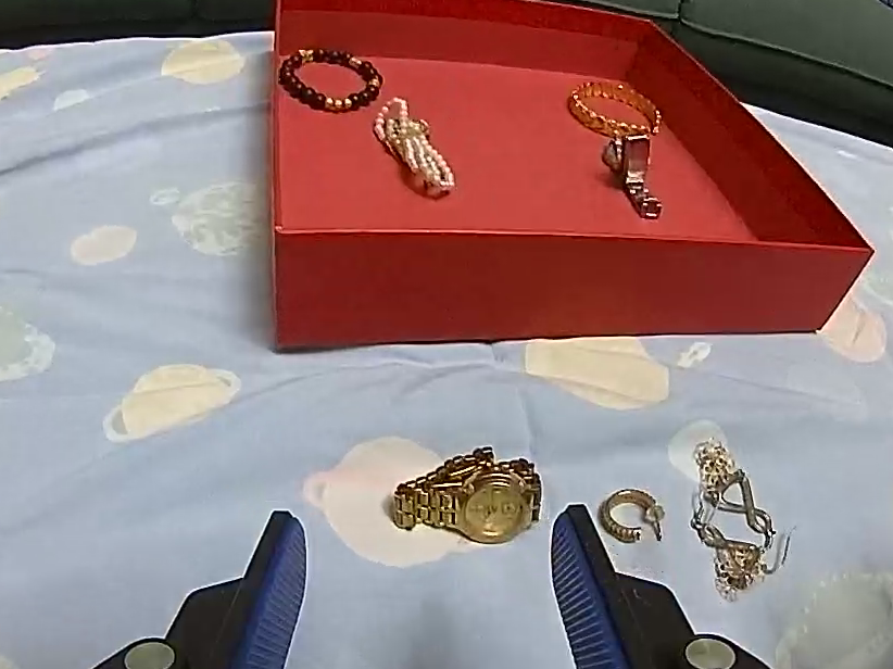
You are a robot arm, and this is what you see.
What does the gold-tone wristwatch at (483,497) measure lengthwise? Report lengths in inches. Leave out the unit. 1.6
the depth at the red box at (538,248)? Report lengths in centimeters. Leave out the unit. 20.4
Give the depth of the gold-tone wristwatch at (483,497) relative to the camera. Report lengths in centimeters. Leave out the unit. 19.2
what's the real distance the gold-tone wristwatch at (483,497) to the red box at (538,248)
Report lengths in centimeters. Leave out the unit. 7.7
